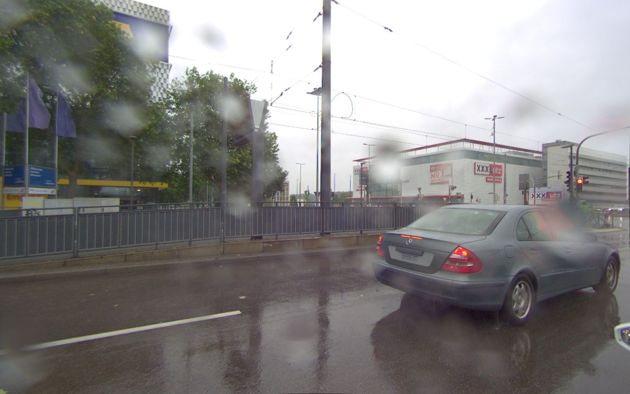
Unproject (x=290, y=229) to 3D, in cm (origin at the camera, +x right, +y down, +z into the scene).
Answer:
(-73, 78, 877)

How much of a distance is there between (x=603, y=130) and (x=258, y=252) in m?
22.3

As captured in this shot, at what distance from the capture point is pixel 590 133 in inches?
774

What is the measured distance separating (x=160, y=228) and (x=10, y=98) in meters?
23.9

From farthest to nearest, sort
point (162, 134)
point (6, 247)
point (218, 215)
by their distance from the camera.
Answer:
1. point (162, 134)
2. point (218, 215)
3. point (6, 247)

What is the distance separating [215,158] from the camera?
35.8 metres

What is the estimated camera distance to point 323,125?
9.83 m

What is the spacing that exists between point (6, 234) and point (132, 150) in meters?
26.6

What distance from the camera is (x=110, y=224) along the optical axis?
21.8 ft

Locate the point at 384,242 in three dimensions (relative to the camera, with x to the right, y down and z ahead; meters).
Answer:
(0.87, 0.54, 4.17)

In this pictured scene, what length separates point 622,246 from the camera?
11421 millimetres

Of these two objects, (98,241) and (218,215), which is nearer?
(98,241)

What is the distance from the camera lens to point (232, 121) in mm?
9425

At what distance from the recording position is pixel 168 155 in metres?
34.6

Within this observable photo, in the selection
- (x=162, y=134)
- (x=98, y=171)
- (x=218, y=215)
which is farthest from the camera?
(x=98, y=171)

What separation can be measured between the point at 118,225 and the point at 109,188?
5043 cm

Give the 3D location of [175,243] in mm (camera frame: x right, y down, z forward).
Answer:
(-3203, 948, 7277)

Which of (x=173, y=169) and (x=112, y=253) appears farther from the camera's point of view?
(x=173, y=169)

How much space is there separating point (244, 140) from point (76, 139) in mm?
31017

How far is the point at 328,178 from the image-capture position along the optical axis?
976 centimetres

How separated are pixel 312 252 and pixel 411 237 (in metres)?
4.79

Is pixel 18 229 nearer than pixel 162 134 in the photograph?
Yes

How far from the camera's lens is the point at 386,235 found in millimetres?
4185
